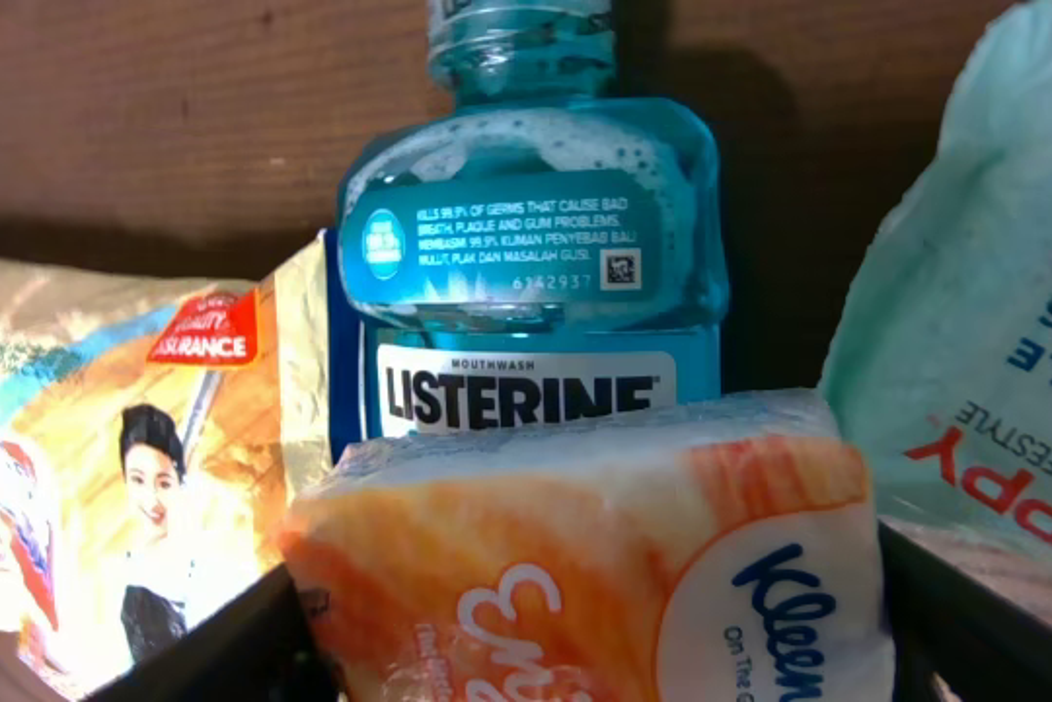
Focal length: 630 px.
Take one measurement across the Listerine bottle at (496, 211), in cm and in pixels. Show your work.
True size: about 6.4 cm
Edge pixels: (340, 224), (715, 193)
Size in the image = sqrt((715 - 340)^2 + (224 - 193)^2) = 376 px
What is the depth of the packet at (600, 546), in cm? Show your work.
True size: about 6.3 cm
Edge pixels: (283, 546), (875, 546)
Size in the image = 875 - 283 = 592 px
Depth = focal length * true size / size in the image = 630 * 6.3 / 592 = 6.7 cm
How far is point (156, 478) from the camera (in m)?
0.121
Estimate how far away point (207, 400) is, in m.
0.117
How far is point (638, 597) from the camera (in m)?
0.065
